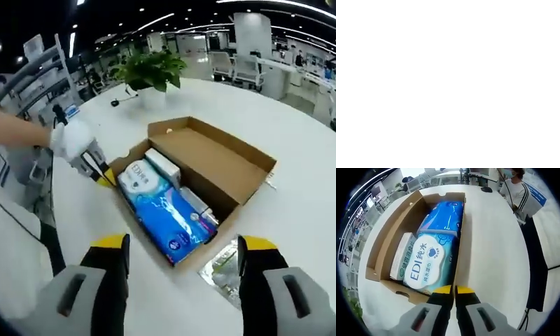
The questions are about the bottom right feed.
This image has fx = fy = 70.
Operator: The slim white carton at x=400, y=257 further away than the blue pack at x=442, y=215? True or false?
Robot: False
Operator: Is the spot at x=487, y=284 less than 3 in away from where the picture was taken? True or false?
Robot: False
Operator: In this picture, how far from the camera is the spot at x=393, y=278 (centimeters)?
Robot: 11.4 cm
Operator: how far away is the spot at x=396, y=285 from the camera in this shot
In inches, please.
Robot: 4.1 in
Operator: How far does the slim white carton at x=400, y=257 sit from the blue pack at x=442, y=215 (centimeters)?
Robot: 14.2 cm
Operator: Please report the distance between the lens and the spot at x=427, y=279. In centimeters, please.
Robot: 11.6 cm
